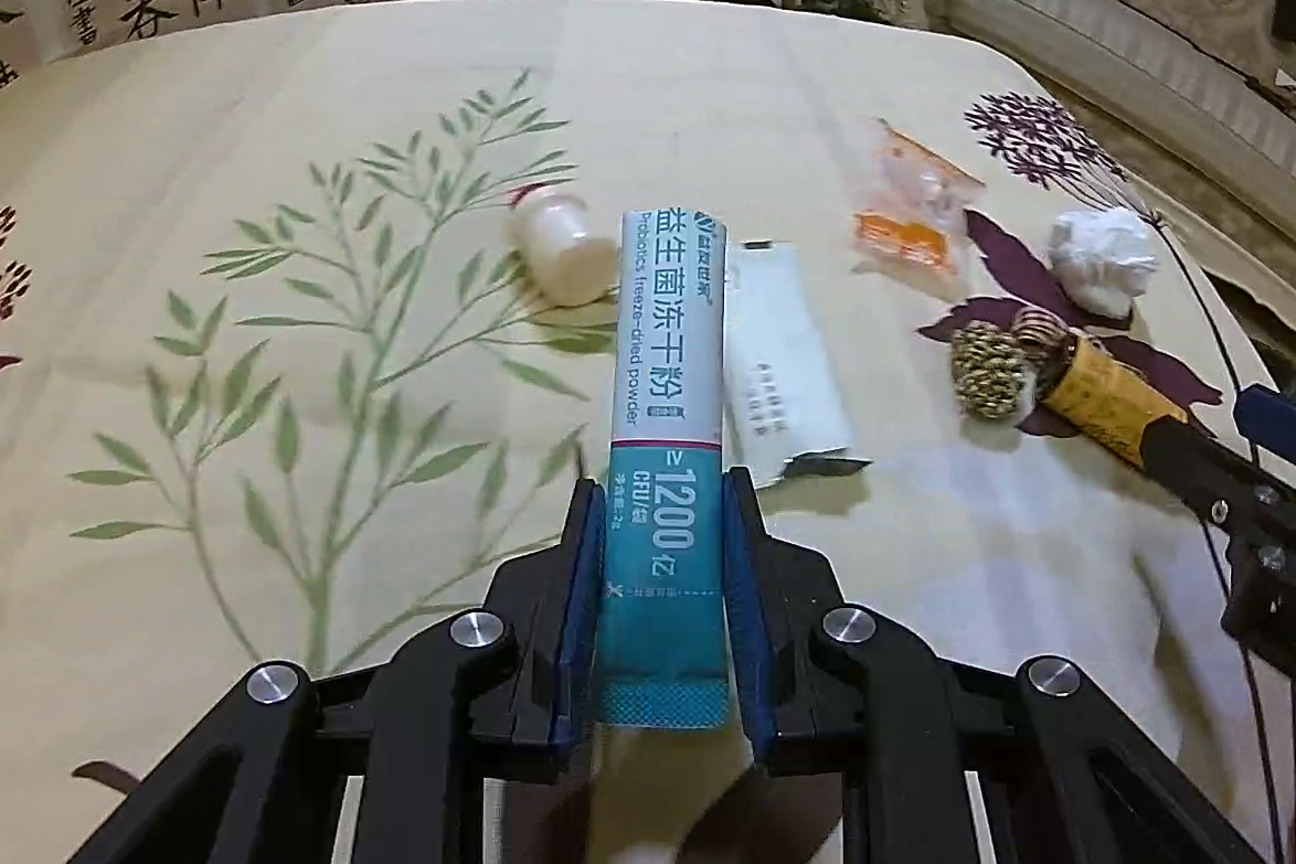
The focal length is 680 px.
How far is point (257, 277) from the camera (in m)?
0.196
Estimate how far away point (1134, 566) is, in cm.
15.3
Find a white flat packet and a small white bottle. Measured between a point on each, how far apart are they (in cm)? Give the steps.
White flat packet: pixel (778, 379), depth ≈ 17.9 cm
Small white bottle: pixel (556, 246), depth ≈ 19.0 cm
Offset across the image ≈ 7.1 cm
Depth offset = 19.0 - 17.9 = 1.1 cm
Straight-line distance = √(offset across the image² + depth offset²) = √(7.1² + 1.1²) = 7.2 cm
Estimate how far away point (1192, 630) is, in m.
0.138
